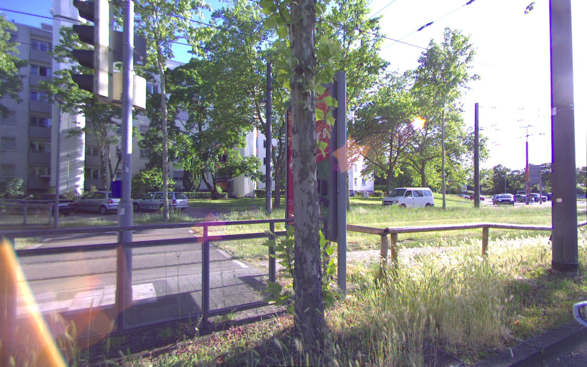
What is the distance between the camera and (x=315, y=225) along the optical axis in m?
3.95

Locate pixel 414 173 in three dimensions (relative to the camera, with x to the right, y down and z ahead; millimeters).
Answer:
(17772, -1806, 45168)

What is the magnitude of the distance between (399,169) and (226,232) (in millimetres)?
40858

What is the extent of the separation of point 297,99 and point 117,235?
9.03 m

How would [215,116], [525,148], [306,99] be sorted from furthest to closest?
[525,148] > [215,116] > [306,99]

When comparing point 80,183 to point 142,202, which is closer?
point 142,202

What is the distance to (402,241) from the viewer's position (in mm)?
8191

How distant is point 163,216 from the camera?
13.1 metres

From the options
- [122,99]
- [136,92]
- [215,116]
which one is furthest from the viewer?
[215,116]

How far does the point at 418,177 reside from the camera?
149 feet

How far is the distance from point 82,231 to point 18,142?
1300 inches

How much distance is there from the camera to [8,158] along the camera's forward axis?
32.1 m

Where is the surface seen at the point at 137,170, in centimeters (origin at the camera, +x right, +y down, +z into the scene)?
(-2060, -185, 3909)

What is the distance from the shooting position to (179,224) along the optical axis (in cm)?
1165

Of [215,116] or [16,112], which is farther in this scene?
[16,112]

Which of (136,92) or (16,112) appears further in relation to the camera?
(16,112)

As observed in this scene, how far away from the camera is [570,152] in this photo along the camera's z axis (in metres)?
4.95

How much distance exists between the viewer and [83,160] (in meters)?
36.5

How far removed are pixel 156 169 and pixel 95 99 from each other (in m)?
37.2

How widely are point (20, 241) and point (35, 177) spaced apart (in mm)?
33748

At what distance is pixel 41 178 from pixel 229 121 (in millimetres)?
25784

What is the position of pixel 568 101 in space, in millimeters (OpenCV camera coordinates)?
(4552, -1343, 5031)

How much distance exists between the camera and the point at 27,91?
109 feet
